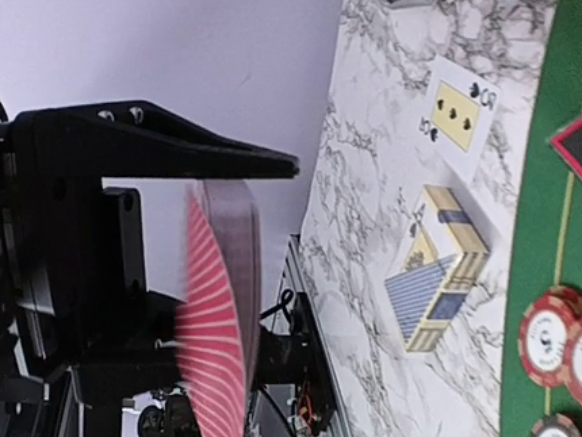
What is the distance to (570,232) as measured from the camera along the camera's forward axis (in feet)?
0.616

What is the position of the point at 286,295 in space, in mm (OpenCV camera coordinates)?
(-7, 117, 703)

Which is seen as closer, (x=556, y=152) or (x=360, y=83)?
(x=556, y=152)

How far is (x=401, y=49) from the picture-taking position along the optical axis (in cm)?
37.5

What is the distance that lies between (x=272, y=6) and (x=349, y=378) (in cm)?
44.0

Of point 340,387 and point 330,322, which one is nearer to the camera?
point 340,387

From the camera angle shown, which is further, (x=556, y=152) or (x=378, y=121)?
(x=378, y=121)

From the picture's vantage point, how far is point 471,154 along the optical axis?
0.274 metres

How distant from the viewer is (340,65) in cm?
53.1

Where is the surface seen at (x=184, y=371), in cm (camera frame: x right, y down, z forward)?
(-3.5, 5.1, 14.6)

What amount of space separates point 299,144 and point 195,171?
0.523 meters

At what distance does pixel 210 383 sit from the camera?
0.122m

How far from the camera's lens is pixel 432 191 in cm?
29.1

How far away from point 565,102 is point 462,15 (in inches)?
4.73

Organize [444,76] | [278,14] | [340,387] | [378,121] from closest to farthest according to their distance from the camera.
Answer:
[444,76] < [378,121] < [340,387] < [278,14]

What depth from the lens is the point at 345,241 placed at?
1.606 feet

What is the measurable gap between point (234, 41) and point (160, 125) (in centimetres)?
43.4

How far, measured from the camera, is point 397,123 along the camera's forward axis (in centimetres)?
38.3

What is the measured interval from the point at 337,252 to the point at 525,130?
1.008ft

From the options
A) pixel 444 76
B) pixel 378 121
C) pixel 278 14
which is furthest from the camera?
pixel 278 14

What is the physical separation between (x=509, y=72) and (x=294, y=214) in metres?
0.501

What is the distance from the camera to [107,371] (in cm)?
14.8

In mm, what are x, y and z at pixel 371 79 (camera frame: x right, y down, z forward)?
(80, -135, 439)
